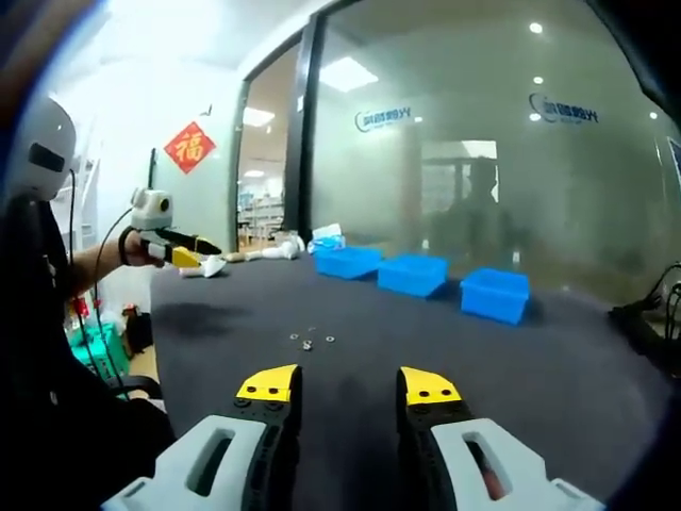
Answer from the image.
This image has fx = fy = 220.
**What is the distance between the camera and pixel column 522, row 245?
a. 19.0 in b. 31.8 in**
a.

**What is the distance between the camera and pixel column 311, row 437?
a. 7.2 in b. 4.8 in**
b.

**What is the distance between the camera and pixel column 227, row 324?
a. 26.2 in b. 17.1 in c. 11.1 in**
c.

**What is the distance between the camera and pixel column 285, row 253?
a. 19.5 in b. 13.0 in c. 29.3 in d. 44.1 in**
c.

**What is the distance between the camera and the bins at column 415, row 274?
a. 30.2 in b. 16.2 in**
b.

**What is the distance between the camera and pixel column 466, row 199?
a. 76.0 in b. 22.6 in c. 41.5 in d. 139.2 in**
b.

